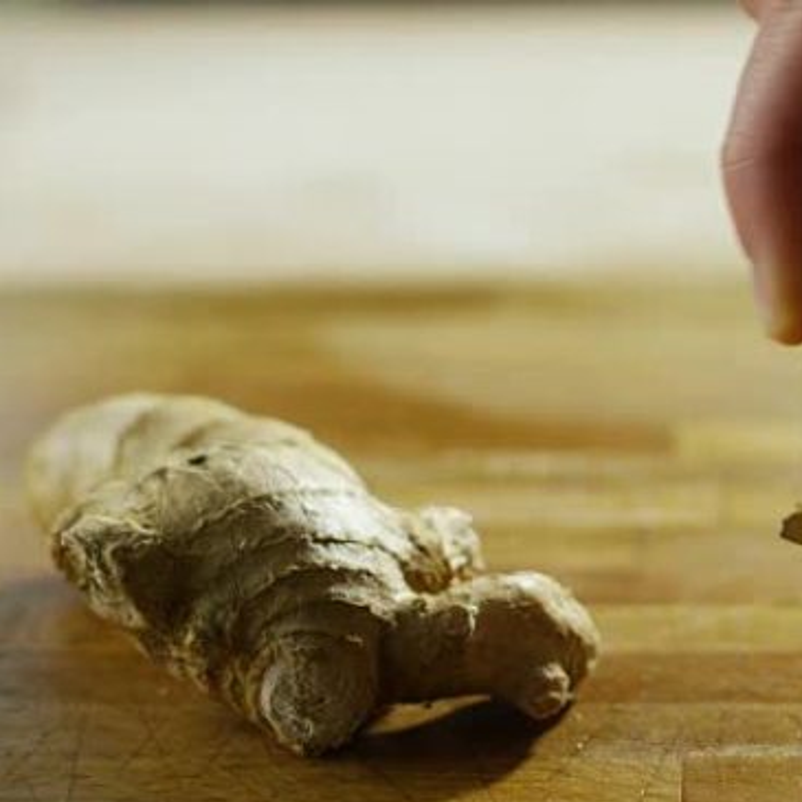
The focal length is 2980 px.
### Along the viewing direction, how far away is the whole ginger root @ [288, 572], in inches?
16.8

